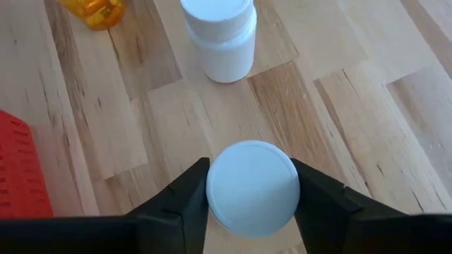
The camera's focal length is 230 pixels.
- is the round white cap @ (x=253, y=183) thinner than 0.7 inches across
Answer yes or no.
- No
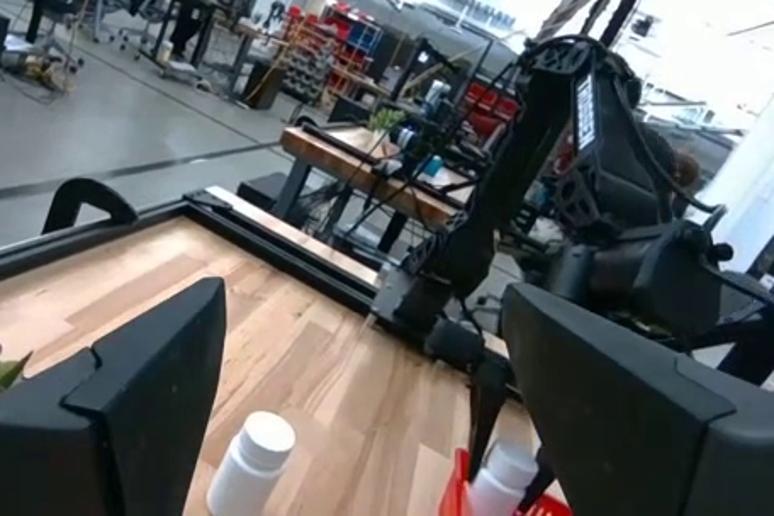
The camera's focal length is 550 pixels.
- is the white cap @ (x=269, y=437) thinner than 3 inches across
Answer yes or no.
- Yes
